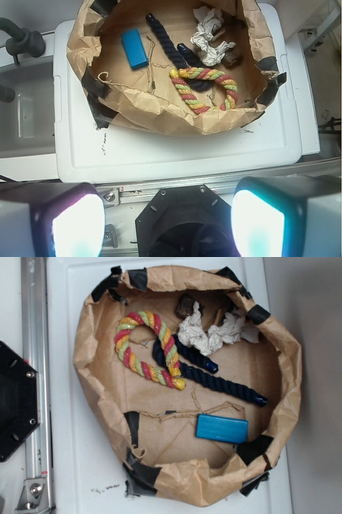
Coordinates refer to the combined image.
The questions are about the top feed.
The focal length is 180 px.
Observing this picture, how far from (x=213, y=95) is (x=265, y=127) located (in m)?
0.109

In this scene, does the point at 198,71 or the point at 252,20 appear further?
the point at 198,71

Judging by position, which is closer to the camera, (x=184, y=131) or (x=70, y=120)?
(x=184, y=131)

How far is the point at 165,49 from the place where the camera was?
0.297 metres

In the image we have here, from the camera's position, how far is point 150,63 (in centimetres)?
30.0

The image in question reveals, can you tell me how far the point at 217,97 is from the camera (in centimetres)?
29.4

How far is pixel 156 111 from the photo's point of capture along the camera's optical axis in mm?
195

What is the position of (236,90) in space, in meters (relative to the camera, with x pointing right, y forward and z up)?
(0.119, 0.283, 0.065)

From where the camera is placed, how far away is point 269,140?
301 mm

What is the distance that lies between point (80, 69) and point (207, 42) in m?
0.191

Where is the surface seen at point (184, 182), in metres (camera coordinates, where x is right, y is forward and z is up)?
(0.038, 0.300, -0.088)

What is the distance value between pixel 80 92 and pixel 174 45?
186 millimetres

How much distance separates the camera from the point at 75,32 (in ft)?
0.663

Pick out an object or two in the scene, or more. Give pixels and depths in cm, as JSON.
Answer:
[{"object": "blue block", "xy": [135, 48], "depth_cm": 29.3}, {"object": "paper basin", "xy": [155, 109], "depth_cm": 19.5}]

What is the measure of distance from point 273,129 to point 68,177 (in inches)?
14.62

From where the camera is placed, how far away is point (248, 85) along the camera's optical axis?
28.5 cm

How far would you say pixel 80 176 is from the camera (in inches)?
12.00
